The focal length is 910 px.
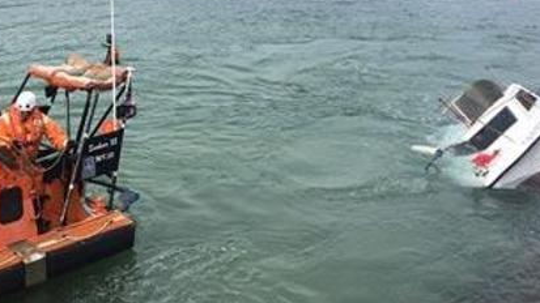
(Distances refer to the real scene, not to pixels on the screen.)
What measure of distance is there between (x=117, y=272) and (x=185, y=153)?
4248 mm

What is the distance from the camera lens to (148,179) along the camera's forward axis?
14.3 metres

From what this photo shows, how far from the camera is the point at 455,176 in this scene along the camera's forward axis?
587 inches

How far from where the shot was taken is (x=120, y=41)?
22506mm

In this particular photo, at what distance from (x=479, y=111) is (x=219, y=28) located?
960cm

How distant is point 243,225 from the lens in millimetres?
13011

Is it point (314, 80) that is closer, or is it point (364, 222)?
point (364, 222)

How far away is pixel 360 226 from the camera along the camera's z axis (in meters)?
13.2

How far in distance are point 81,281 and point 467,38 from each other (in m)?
14.9

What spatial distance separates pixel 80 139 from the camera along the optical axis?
10.9 metres

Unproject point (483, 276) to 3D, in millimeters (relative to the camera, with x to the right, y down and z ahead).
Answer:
(2688, 1577, 12032)

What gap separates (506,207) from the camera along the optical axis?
14.1 metres

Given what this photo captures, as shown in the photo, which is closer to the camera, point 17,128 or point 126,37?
point 17,128

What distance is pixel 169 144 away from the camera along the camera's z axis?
1574 centimetres

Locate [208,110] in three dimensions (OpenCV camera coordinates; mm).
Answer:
(-1175, -786, 17390)

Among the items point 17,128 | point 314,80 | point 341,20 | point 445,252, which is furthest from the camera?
point 341,20

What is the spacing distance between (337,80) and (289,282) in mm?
8615

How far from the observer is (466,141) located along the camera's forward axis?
50.4ft

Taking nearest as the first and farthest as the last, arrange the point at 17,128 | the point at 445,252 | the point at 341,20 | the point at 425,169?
the point at 17,128 → the point at 445,252 → the point at 425,169 → the point at 341,20

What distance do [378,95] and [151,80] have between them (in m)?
4.73

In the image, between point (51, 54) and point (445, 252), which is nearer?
point (445, 252)

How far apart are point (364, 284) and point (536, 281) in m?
2.15

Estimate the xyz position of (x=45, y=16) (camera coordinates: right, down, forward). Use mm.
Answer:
(-6139, -3695, 24386)
